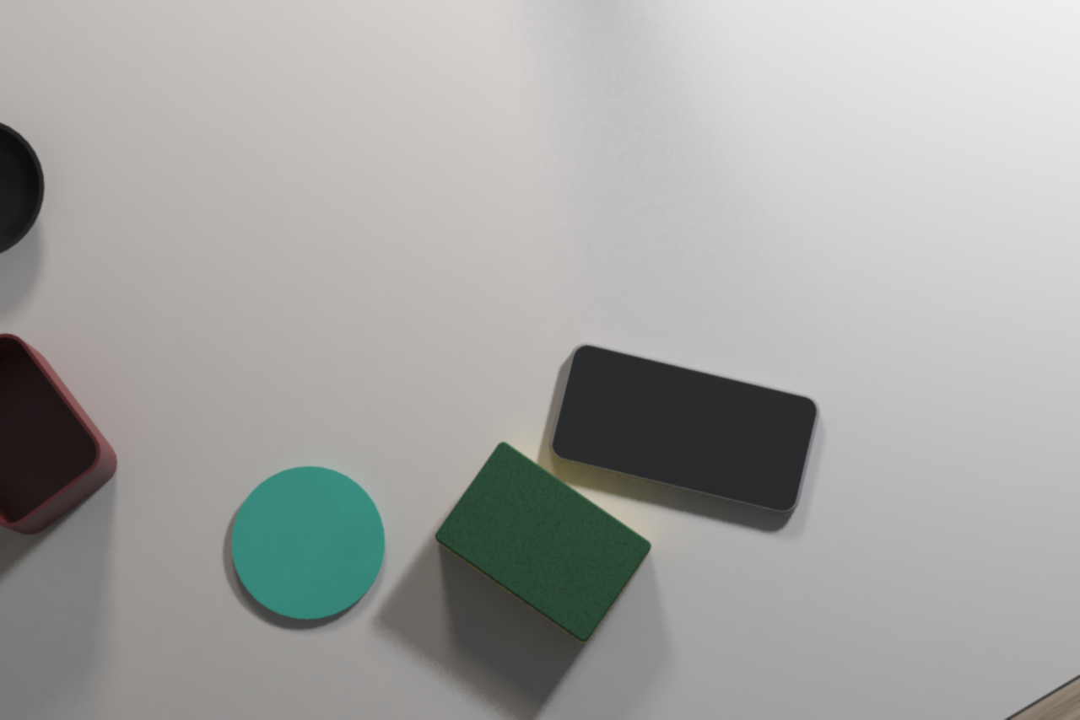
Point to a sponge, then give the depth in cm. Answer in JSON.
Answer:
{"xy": [542, 542], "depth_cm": 159.7}

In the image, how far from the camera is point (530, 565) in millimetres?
1596

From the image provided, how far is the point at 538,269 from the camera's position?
1651mm

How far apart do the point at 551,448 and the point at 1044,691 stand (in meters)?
0.320

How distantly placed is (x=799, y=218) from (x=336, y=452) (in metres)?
0.308

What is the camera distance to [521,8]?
1.674 m

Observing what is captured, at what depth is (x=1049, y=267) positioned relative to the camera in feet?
5.405

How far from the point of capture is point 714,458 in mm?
1626

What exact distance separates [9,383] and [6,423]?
24mm

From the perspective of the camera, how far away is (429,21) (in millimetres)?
1674

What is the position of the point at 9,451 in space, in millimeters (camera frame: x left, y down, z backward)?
(313, 54, -1637)

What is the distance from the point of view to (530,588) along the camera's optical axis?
1594mm

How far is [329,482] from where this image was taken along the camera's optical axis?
163.1 centimetres

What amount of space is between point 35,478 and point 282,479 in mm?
145

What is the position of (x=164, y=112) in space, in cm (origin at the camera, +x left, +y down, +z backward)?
(22.5, -14.9, -166.8)
